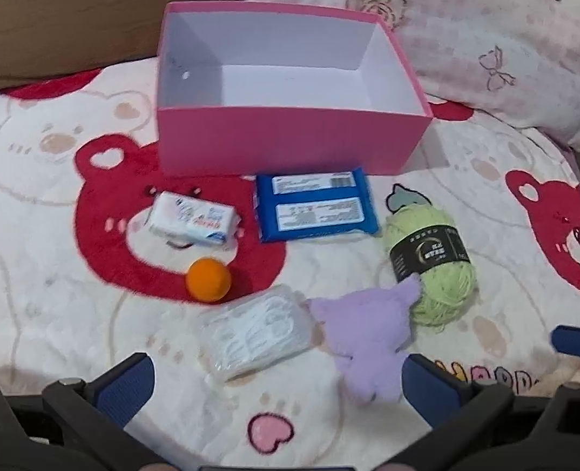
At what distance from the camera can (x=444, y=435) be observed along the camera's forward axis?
69 mm

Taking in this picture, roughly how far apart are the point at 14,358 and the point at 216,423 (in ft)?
0.710

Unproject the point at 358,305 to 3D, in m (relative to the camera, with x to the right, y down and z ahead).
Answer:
(0.069, 0.069, 0.399)

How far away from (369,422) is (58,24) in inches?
25.41

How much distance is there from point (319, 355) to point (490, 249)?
27.3cm

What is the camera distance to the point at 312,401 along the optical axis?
1.160 feet

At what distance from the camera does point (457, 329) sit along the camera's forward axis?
0.422 meters

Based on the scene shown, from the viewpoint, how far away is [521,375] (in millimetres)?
404

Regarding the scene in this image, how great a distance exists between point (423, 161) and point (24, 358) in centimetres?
54.3

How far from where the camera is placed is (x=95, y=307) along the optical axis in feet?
1.213

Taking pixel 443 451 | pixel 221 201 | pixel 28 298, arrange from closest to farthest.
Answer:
pixel 443 451 → pixel 28 298 → pixel 221 201

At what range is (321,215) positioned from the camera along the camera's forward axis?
45.4 centimetres

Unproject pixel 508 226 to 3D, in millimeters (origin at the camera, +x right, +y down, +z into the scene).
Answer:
(304, -19, 508)

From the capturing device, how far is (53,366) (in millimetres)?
330

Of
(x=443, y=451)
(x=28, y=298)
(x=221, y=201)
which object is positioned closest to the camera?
(x=443, y=451)

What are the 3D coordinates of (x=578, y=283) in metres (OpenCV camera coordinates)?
(0.415, 0.059, 0.474)

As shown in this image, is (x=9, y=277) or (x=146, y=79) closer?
(x=9, y=277)

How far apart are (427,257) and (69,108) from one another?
501mm

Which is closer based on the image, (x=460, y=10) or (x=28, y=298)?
(x=28, y=298)

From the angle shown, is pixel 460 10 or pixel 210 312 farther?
pixel 460 10

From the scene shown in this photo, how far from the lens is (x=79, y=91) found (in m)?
0.514

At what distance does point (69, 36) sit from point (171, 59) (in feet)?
0.532

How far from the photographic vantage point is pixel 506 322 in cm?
44.1
